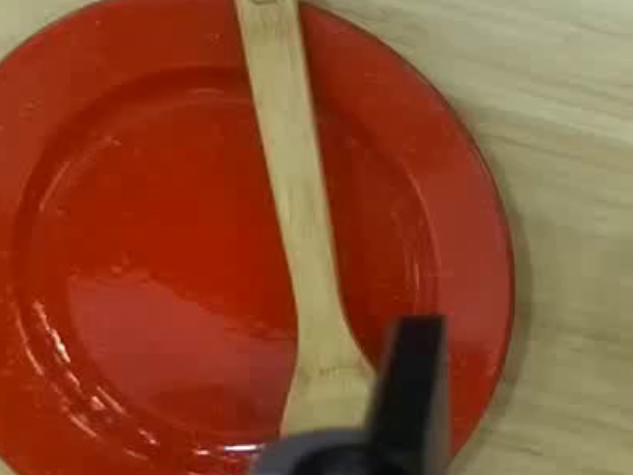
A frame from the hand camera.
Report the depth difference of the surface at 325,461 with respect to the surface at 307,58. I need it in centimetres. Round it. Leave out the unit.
-38
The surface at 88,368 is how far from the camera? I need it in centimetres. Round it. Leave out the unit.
57
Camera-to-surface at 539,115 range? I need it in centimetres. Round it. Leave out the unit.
50
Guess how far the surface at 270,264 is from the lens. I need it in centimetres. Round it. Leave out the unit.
54
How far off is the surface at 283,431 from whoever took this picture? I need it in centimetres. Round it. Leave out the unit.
54
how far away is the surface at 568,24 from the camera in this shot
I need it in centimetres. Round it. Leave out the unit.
49
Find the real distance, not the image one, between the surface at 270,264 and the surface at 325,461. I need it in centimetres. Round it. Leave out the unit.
42
